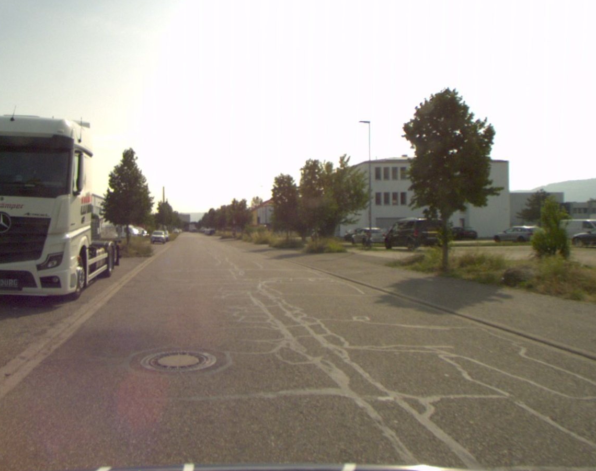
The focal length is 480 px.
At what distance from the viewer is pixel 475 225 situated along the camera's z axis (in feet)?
210

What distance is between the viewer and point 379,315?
9785 mm

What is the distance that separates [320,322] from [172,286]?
574 cm

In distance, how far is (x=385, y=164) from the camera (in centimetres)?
6153

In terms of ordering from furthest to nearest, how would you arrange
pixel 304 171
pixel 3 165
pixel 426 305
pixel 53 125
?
pixel 304 171
pixel 426 305
pixel 53 125
pixel 3 165

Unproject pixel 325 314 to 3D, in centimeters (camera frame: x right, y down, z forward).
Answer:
(41, 152, 952)

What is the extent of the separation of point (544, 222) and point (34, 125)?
667 inches

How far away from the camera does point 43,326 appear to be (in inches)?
282

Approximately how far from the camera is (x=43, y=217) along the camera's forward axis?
773 centimetres

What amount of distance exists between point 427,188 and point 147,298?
9.71 m

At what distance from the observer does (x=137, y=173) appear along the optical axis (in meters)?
25.5

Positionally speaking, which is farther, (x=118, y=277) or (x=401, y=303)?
(x=118, y=277)

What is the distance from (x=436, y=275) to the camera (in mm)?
16002

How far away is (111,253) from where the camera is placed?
13521 mm

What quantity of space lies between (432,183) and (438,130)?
1.69 meters

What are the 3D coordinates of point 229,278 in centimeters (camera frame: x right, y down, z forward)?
(-237, 141, 1547)

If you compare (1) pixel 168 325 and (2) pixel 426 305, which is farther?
(2) pixel 426 305

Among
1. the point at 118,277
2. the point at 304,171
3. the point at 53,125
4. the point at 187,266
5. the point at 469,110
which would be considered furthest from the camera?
the point at 304,171

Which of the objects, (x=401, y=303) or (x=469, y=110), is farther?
(x=469, y=110)

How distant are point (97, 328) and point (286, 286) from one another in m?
6.94

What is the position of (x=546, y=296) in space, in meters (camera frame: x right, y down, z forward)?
(4.91, 1.25, 11.36)

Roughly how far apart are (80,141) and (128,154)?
17.9 meters

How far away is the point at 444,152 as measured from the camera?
1487cm
